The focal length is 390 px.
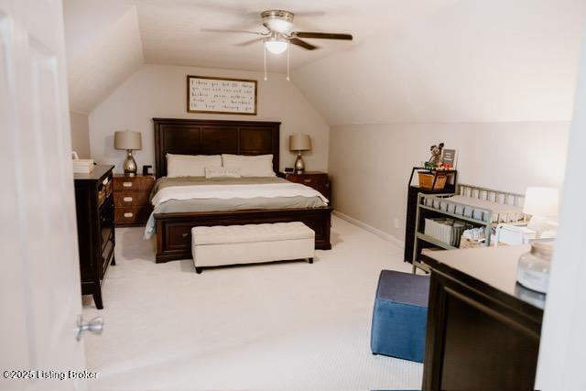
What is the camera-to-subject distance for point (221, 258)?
12.4ft

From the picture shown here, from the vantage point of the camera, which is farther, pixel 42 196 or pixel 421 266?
pixel 421 266

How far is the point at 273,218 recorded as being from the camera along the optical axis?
439 cm

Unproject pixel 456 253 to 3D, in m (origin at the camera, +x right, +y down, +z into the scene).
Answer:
(0.59, 0.21, 1.43)

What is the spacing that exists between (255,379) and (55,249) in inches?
64.6

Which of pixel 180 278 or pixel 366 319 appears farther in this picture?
pixel 180 278

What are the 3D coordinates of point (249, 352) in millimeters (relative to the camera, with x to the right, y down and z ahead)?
(-273, 983, 2475)

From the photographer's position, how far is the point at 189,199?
4.09m

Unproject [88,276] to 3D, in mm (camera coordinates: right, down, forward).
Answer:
(-1498, 590, 2887)

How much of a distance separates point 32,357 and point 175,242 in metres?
3.49

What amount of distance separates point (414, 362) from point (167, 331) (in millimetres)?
1631

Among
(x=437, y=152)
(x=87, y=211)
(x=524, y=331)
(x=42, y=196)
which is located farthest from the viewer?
(x=437, y=152)

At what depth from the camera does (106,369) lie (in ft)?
7.41

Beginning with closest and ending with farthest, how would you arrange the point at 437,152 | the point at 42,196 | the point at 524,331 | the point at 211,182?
1. the point at 42,196
2. the point at 524,331
3. the point at 437,152
4. the point at 211,182

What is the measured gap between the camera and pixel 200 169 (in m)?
5.69

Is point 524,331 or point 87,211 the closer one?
point 524,331

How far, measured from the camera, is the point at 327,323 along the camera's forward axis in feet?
9.33

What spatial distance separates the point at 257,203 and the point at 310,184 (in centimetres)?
213

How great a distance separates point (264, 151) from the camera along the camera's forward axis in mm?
6363

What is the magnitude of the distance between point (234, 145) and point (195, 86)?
1054mm

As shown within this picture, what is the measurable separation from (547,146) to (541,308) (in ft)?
8.69

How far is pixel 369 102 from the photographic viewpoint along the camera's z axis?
5.06m

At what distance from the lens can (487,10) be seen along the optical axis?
2674mm
